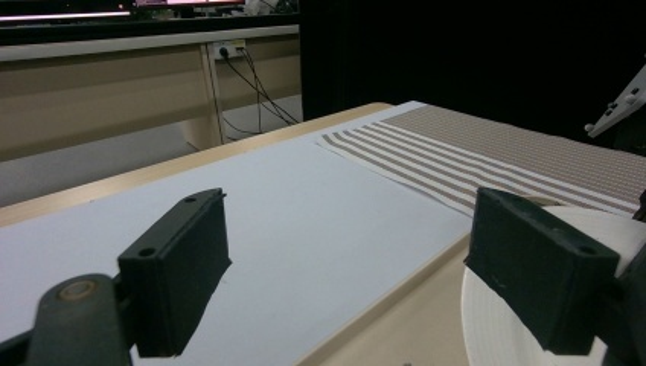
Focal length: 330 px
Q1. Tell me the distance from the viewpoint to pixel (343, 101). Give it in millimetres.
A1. 1301

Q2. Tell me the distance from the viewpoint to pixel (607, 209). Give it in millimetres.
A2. 354

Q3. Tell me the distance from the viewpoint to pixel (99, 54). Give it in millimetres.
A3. 1310

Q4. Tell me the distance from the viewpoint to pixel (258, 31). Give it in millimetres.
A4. 1620

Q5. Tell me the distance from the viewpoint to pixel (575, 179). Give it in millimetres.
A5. 404

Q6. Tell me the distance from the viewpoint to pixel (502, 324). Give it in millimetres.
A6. 219

